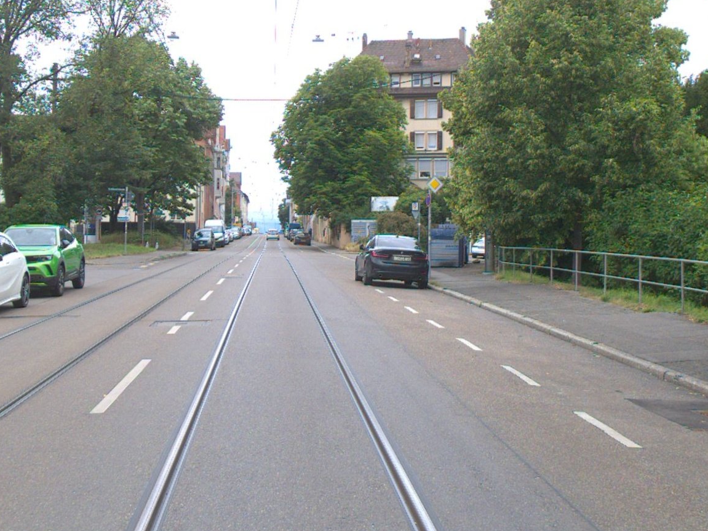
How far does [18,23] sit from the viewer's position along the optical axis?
4773 centimetres

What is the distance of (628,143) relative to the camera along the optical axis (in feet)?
80.1

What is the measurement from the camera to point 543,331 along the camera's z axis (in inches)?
654

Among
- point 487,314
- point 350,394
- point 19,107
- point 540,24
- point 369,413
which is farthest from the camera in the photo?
point 19,107

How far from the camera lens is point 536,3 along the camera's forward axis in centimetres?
2610

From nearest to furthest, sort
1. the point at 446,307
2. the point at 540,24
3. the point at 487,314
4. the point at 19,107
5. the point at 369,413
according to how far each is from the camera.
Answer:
1. the point at 369,413
2. the point at 487,314
3. the point at 446,307
4. the point at 540,24
5. the point at 19,107

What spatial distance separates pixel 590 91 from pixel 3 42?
36.0m

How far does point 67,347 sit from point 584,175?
1590cm

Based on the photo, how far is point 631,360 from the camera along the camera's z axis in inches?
510

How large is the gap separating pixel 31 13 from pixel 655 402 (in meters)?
47.1

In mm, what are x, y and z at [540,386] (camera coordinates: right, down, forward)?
(1923, 1189, 10428)

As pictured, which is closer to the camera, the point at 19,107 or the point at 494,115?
the point at 494,115

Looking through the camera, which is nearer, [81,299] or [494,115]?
[81,299]

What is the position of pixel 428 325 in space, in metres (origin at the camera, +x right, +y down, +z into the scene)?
(1.21, 0.94, 16.40)

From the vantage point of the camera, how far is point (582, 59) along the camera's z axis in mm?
24657

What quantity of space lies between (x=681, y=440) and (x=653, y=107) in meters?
16.7

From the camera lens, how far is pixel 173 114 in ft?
239

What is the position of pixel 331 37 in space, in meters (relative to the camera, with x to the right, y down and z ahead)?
(-0.84, -8.32, 37.75)

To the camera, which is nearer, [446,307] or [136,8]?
[446,307]

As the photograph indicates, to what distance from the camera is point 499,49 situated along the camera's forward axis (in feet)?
87.1

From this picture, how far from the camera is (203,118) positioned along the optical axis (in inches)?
3016

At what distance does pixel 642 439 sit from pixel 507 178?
695 inches

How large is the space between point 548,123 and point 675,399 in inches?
627
